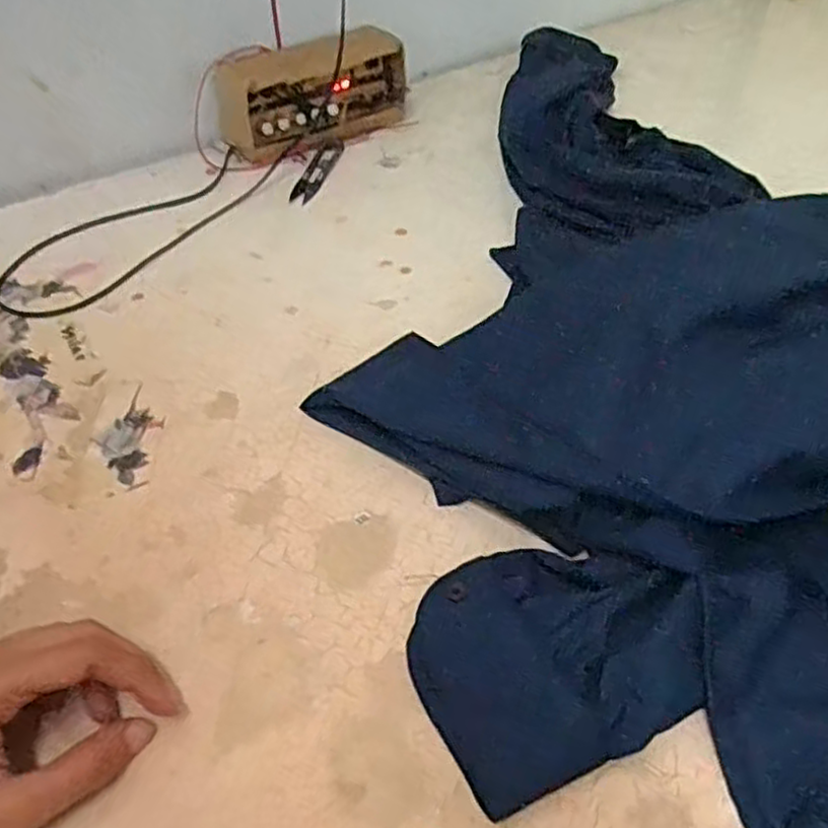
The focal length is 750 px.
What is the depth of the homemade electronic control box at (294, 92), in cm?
74.9
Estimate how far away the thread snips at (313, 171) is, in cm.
71.7
